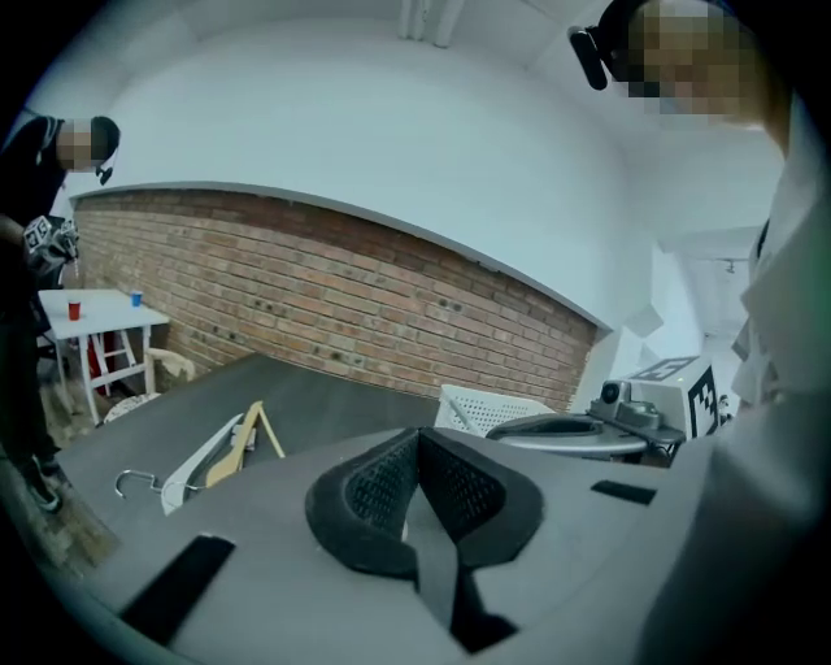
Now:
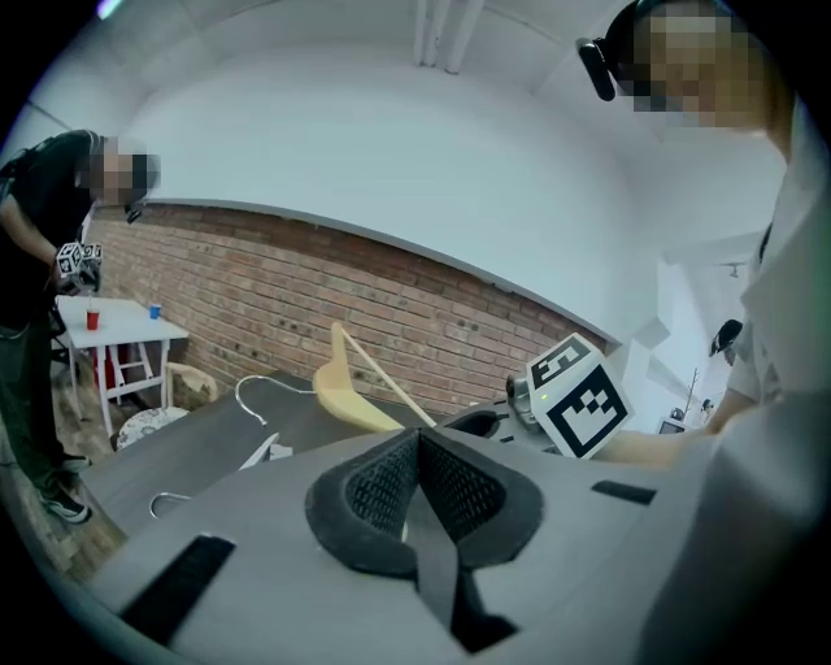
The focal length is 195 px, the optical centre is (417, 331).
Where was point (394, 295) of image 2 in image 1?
[371, 272]
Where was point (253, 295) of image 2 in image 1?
[229, 276]
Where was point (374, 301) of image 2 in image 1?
[350, 279]
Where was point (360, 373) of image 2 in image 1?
[337, 354]
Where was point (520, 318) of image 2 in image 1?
[505, 299]
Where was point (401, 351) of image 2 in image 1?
[380, 331]
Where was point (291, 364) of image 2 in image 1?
[268, 345]
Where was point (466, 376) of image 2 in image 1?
[449, 358]
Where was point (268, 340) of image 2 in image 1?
[244, 322]
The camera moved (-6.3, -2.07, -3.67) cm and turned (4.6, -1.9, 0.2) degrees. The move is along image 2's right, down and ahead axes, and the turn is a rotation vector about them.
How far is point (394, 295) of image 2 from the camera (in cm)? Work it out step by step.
Match in image 1: (371, 272)
Lens distortion: small
With the camera's turn undone = (371, 272) rotated by (-4.6, 1.9, -0.2) degrees = (378, 289)
Parallax in x = 378 - 394 = -16 px
Pixels from centre = 378 - 417 = -39 px
Depth = (focal length × move right - pixels from centre × move ahead) / parallax = (195 × (-6.3) - (-39) × (-3.67)) / (-16) = (-1228.5 - 143.13) / (-16) = -1371.63 / (-16) = 85.7 cm
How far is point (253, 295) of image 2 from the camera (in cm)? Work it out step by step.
Match in image 1: (229, 276)
Lens distortion: too large to triangulate
Estimated depth ≈ 74.2 cm
